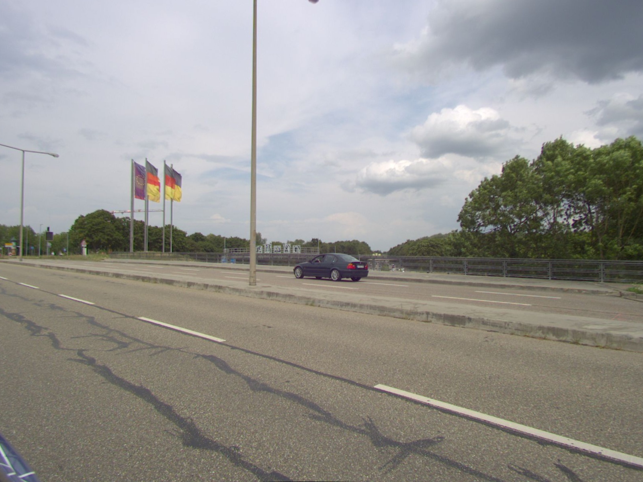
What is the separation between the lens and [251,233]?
12510 mm

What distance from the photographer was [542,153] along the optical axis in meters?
24.0

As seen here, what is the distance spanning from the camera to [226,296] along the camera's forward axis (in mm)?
11980

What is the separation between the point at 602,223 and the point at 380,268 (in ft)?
49.2

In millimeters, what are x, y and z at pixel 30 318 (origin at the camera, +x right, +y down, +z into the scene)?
(-6253, 1624, 8473)

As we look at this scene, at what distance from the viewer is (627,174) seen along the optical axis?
58.0 feet

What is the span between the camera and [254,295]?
37.0 feet

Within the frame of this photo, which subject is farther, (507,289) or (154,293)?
(507,289)

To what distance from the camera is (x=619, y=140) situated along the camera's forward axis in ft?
63.0

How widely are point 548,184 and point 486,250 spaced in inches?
194

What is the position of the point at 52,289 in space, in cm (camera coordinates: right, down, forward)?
(-981, 173, 1441)

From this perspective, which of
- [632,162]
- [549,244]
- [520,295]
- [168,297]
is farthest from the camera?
[549,244]

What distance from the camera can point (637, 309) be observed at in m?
11.0

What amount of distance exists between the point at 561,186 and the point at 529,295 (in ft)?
36.0

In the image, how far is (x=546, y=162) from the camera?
73.6 feet

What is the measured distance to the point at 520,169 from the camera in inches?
889

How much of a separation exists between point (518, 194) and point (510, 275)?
4.35 meters

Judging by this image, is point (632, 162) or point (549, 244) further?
point (549, 244)

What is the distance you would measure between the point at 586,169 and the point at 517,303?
1270 centimetres

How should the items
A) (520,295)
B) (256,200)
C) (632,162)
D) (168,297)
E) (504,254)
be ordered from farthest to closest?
1. (504,254)
2. (632,162)
3. (520,295)
4. (256,200)
5. (168,297)

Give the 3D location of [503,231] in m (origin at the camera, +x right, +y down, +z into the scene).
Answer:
(10.68, -0.54, 23.80)

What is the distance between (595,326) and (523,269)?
17.3 m

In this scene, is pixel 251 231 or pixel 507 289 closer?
pixel 251 231
